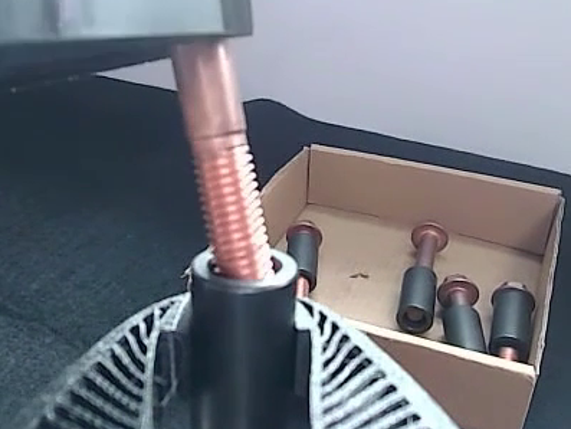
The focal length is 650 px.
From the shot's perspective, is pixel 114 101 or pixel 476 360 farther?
pixel 114 101

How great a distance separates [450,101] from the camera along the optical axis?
488mm

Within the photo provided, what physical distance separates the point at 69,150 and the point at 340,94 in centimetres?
22.1

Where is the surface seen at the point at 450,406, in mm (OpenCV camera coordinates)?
(67, 78, 272)

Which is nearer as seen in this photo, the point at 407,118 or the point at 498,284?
the point at 498,284

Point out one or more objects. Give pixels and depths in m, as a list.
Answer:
- black sleeve [238, 385]: 0.121 m

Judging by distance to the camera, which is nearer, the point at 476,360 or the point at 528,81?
the point at 476,360

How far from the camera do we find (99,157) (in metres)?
0.50

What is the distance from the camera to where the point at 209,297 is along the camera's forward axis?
11.6 centimetres

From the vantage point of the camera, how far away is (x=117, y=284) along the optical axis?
37.0cm

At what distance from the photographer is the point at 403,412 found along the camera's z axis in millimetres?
98

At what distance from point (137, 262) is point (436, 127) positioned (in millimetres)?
253

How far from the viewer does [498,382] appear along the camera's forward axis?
0.844ft

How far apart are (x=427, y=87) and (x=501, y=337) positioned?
24.3 centimetres

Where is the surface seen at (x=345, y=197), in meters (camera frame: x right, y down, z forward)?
(0.038, -0.010, 0.410)

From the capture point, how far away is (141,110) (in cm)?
58.2

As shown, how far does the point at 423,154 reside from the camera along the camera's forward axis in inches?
19.67

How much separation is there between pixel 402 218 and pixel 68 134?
29.6cm
